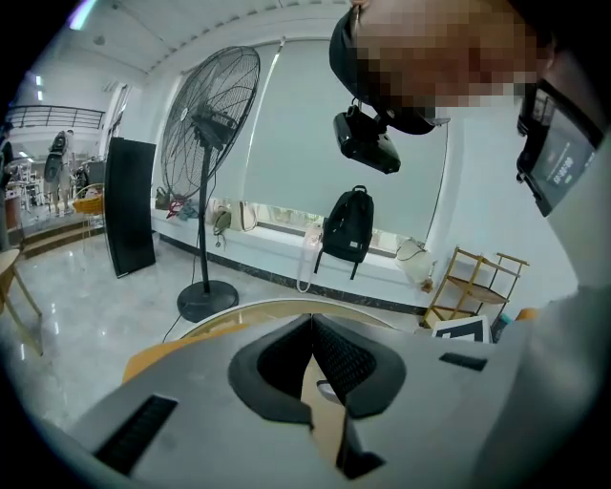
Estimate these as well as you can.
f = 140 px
Say which is nearer to the lens: the standing fan located at 205,125 or the black backpack located at 347,229.
The standing fan.
What's the 3D distance the standing fan located at 205,125 to the surface at 231,284 (inches)? Roughly is fine.
39 inches.
Please give distance of the surface at 316,297 from the black backpack located at 347,229. Use inches. Roughly is fine.
22 inches.
Tell me how far into the scene the surface at 231,284 sits, measured from the camera. Use inches. Roughly is fine.
40 inches.
please estimate depth for the surface at 275,260
Use inches. Roughly is fine.
42 inches.
Would you say the surface at 200,145 or the surface at 350,194 is farther from the camera?
The surface at 350,194.
